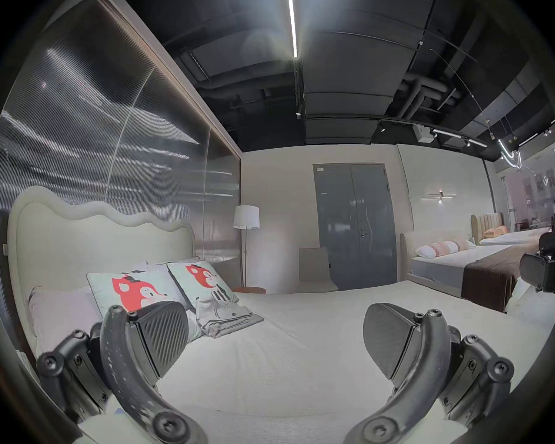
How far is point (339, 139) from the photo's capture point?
2.877m

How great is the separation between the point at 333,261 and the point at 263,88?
3.221 meters

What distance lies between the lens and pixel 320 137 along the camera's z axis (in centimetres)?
287.0

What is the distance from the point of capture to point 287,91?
8.789 ft

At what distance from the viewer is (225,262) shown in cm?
231.3

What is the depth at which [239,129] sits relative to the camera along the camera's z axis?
3.383m

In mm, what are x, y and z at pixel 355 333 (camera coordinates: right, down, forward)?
(336, 480, 592)

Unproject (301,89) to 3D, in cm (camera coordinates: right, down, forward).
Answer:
(29.6, -167.4, 175.4)

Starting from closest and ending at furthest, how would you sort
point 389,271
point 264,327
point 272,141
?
point 264,327, point 389,271, point 272,141

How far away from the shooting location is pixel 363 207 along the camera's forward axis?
2792 mm

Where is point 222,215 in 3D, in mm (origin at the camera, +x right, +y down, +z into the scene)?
(-781, -87, 2375)

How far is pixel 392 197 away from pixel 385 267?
1.290m

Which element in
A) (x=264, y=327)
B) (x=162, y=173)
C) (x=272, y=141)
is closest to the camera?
(x=264, y=327)

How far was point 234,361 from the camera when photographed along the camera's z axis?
46.3 centimetres

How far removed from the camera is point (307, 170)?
3.016 m

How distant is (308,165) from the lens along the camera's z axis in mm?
3024

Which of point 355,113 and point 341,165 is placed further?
point 341,165

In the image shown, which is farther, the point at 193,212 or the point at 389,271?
the point at 389,271

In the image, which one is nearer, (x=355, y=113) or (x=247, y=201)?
(x=355, y=113)

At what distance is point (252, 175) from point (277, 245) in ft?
4.529

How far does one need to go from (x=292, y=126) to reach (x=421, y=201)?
2992mm

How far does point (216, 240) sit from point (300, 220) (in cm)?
145.0

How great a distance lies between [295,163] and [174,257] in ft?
8.478
